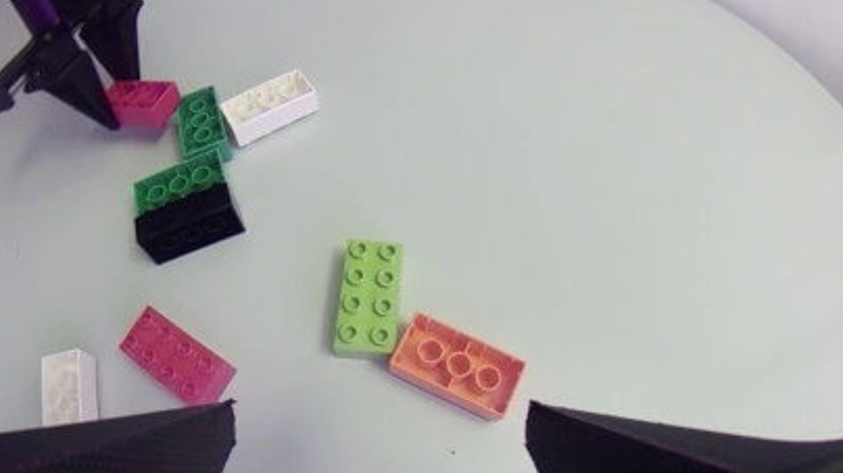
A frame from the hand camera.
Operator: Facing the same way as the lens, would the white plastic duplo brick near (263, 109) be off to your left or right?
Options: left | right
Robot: left
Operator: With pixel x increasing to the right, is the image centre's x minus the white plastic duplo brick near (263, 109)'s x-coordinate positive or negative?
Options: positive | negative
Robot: positive
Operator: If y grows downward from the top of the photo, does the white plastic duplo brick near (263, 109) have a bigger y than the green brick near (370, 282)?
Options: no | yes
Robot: no
